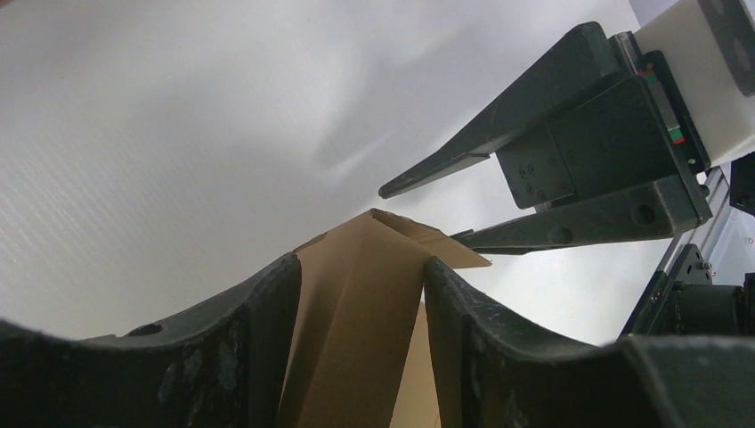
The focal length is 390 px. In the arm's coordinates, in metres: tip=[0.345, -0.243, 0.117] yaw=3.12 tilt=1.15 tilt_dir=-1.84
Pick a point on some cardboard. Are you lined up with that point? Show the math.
Cardboard: at (357, 336)
Where the gripper would land if lowered straight down: (360, 261)
Gap right in the picture ≈ -0.013 m
Gap up in the picture ≈ -0.025 m
Picture right, in the arm's axes = (cos(yaw), sin(yaw)) = (cos(3.12), sin(3.12)) = (-1.000, 0.022)
Picture up, in the arm's axes = (-sin(yaw), cos(yaw)) = (-0.022, -1.000)
Move = gap right × picture right + gap up × picture up = -0.013 × (-1.000, 0.022) + (-0.025) × (-0.022, -1.000) = (0.014, 0.025) m
Target = tip + move = (0.345, -0.243) + (0.014, 0.025) = (0.359, -0.218) m
Length of the move = √(0.014² + 0.025²) = 0.029 m
Lined up (within 0.02 m)? 0.029 ≥ 0.02, so no
